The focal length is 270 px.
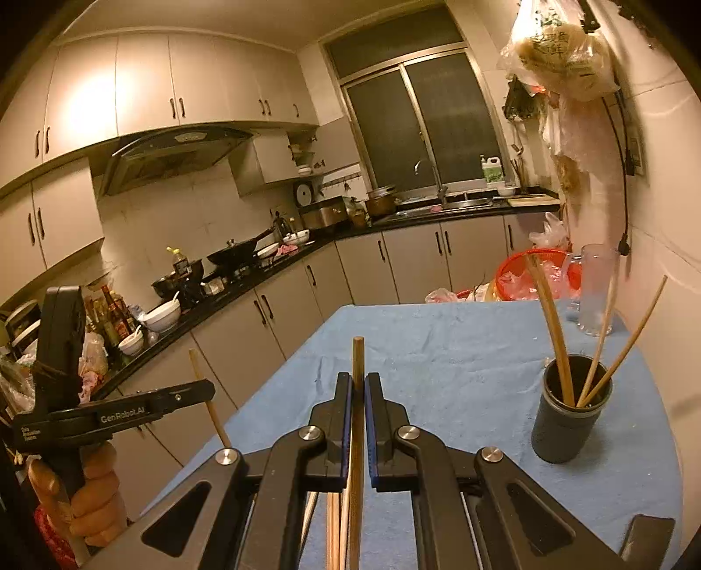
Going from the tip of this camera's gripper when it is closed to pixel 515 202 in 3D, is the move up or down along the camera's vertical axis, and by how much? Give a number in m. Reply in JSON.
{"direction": "up", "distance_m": 0.591}

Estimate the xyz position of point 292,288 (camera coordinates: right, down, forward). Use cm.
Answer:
(-33.5, -11.4, 143.9)

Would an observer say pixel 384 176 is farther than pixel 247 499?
Yes

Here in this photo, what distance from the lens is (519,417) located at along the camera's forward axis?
0.281m

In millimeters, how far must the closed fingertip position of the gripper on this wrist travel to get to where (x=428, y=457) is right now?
63

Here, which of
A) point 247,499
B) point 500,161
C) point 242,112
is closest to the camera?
point 247,499

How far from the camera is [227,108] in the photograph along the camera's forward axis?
111.4cm

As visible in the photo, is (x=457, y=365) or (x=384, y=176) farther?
(x=384, y=176)

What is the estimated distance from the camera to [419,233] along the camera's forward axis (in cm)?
148.7

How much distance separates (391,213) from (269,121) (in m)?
1.122

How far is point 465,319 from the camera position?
523 mm

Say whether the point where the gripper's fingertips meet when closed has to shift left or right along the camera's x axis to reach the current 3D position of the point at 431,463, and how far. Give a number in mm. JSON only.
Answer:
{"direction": "right", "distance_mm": 22}

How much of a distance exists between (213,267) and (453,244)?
4.742 feet

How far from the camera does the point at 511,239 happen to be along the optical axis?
4.070 ft

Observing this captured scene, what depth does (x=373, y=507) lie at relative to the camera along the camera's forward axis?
0.238 m

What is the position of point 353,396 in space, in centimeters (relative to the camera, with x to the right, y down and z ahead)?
(0.0, 3.9, 11.8)

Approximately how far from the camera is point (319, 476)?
6.8cm

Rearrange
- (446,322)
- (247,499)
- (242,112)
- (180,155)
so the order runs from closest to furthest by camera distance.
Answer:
(247,499), (446,322), (180,155), (242,112)

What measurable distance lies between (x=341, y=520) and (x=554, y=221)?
1.275 m

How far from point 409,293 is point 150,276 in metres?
1.588

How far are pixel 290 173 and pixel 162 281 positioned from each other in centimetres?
120.9

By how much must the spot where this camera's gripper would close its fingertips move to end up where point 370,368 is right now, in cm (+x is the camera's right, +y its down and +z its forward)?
(2.8, 6.8, 34.5)

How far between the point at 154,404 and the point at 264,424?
11.97 inches

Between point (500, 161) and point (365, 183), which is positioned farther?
point (365, 183)

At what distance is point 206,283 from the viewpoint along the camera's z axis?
3.704 feet

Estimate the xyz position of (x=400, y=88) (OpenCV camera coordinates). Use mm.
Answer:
(361, -1715, 1546)

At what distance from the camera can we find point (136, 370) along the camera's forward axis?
0.715 metres
